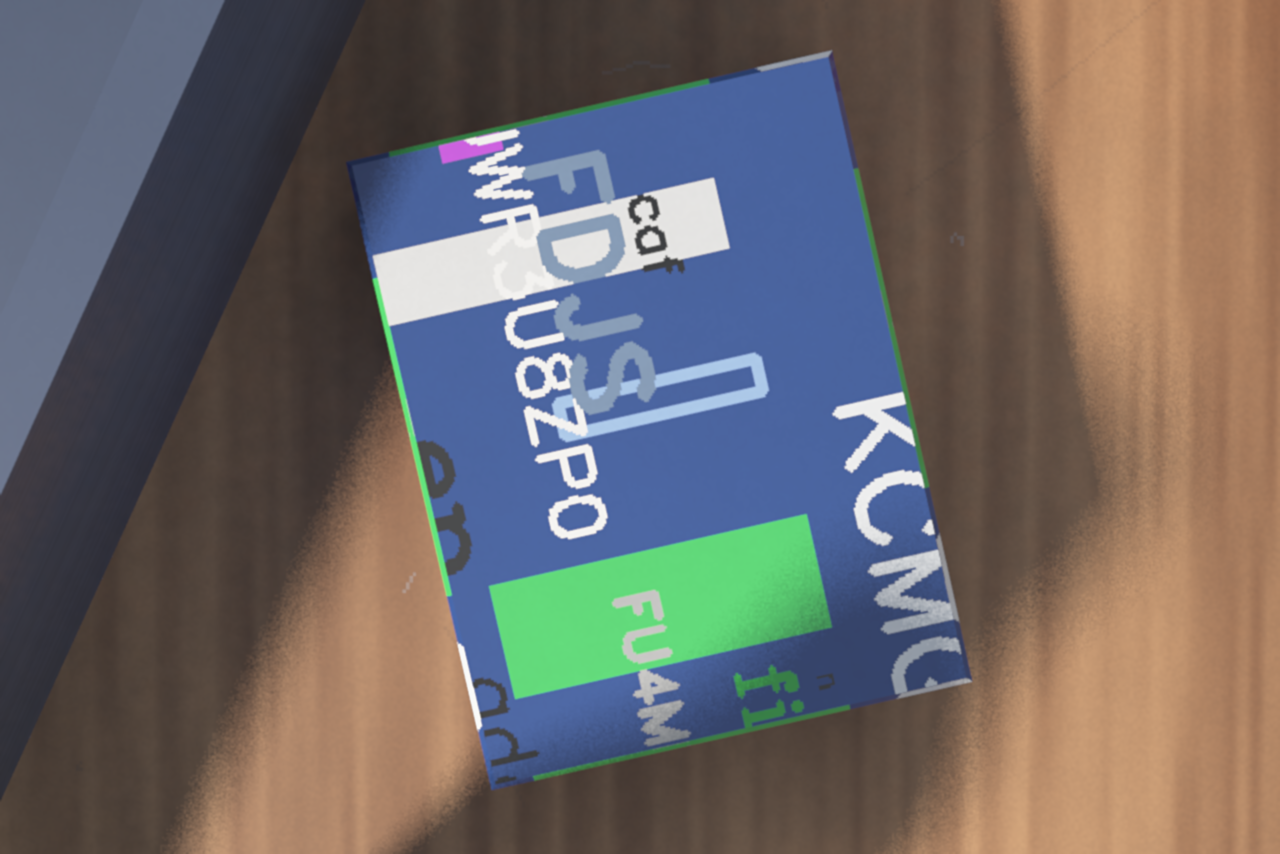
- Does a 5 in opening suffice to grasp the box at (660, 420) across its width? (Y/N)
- Y
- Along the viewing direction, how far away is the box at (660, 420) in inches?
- The estimated depth of the box at (660, 420) from the camera is 11.0 in.
